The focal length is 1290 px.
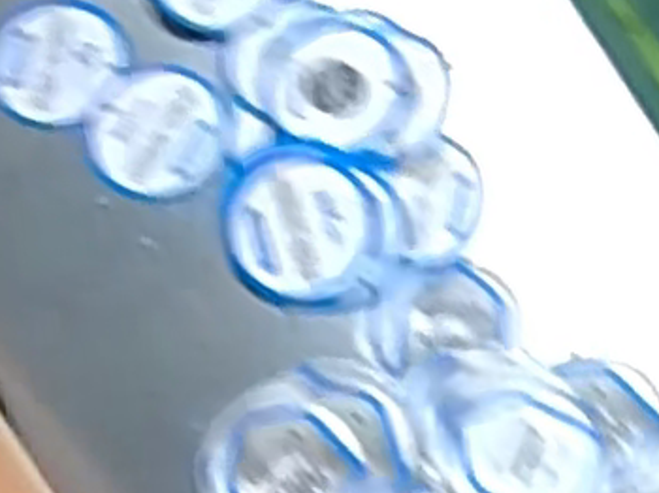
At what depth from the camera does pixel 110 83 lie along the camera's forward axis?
452mm

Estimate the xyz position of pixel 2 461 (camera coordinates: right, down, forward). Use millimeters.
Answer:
(-87, 57, 349)

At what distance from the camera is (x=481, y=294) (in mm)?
425

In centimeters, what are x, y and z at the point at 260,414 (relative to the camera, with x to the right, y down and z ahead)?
(-2.2, 5.3, 41.1)

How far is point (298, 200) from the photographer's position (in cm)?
43.1

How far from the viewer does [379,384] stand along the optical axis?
409 mm

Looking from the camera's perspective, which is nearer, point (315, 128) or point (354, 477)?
point (354, 477)

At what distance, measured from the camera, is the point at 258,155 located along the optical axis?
1.437 ft

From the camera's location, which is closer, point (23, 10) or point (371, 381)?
point (371, 381)

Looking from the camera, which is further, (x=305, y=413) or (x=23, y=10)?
(x=23, y=10)

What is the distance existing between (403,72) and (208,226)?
86mm

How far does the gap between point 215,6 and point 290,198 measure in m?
0.078

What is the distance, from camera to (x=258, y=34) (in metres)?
0.456

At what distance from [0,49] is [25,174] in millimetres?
50

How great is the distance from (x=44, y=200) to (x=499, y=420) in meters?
0.171

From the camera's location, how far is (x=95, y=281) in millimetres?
442

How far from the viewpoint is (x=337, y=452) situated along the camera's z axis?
40.2cm

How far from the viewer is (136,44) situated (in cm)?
45.8

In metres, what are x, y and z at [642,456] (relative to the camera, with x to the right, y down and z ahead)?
(0.097, 0.065, 0.398)

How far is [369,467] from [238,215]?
95 mm

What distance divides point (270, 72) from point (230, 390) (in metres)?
0.111
